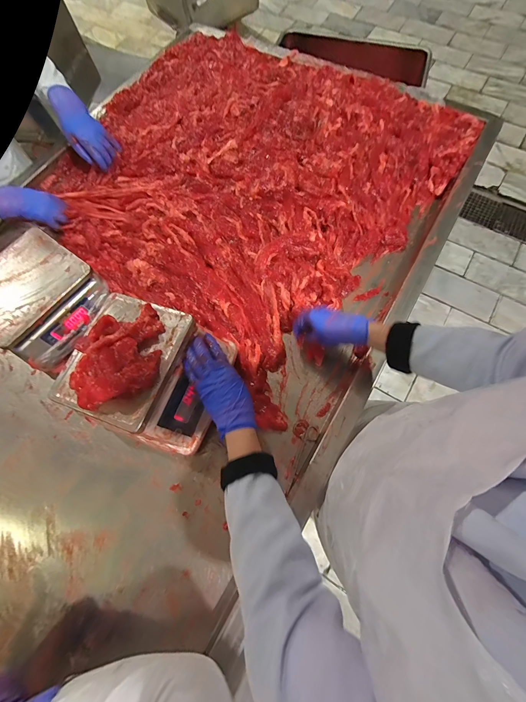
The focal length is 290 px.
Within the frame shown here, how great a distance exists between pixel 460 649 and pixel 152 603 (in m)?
0.52

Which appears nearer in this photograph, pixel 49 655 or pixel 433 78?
pixel 49 655

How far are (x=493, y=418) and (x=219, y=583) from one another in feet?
1.62

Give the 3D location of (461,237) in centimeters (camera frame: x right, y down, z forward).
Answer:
(111.4, -63.7, 161.2)

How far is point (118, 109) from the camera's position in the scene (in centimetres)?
83.5

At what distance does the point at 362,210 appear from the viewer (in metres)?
0.68

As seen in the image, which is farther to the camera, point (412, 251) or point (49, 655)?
point (412, 251)

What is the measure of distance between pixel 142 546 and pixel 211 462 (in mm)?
181

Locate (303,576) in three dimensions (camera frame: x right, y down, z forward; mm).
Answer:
(43, 239, 305)

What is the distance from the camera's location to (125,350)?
0.43 m

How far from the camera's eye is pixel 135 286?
24.29 inches

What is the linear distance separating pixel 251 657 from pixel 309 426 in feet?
1.10

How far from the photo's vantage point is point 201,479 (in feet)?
1.75

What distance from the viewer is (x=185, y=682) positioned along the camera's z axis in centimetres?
32.2

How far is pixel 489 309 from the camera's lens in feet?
4.80

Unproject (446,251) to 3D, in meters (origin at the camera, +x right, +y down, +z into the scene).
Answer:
(1.014, -0.549, 1.594)

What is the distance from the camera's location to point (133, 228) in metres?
0.68

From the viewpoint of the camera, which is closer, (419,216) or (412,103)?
(419,216)

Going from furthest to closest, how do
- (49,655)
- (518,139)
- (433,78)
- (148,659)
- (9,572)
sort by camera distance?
(433,78)
(518,139)
(9,572)
(49,655)
(148,659)

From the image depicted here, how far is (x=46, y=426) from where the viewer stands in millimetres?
594

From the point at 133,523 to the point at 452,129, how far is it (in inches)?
45.50

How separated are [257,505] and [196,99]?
101.8 centimetres

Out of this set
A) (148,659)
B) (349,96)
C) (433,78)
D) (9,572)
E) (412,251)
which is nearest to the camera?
(148,659)
